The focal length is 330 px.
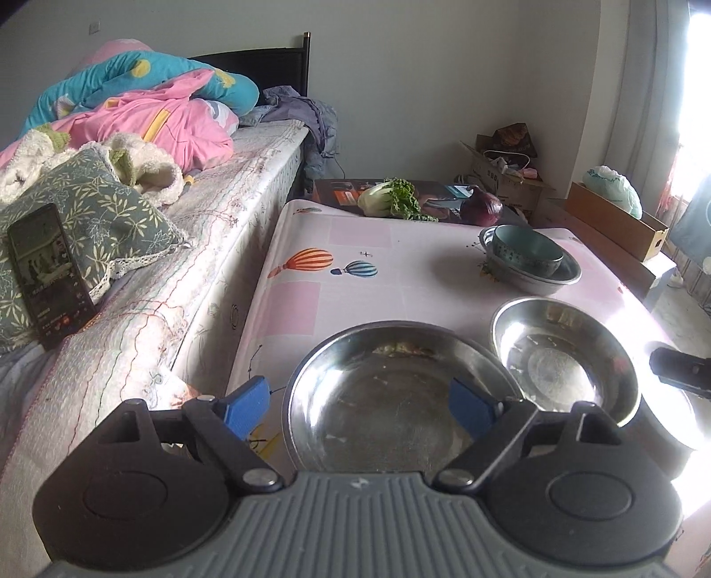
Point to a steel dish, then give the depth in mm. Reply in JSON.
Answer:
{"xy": [540, 280], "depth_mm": 390}

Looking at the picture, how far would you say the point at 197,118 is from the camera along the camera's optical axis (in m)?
0.700

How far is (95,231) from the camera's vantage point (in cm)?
29.1

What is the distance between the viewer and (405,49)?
4.761ft

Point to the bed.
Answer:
[231, 249]

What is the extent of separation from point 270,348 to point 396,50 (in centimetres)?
186.6

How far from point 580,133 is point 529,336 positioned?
1.524 metres

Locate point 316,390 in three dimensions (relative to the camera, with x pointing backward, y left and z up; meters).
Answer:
(-0.263, 0.034, -0.071)

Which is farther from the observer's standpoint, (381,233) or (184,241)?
(381,233)

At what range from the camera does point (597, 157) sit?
1261mm

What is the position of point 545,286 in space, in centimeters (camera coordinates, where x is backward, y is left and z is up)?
(-39.7, -25.3, 2.2)

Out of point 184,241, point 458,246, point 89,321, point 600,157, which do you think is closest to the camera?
point 89,321

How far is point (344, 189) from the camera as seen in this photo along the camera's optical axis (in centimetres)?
86.5

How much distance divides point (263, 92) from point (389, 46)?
745 mm

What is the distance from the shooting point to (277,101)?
1.364 metres

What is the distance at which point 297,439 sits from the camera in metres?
0.213

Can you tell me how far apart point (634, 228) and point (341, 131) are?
1581mm

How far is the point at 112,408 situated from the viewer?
178 millimetres

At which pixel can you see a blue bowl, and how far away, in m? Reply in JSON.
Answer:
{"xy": [527, 256], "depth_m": 0.415}

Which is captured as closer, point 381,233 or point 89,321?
point 89,321

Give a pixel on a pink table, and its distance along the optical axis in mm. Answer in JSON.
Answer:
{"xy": [400, 249], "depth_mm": 513}
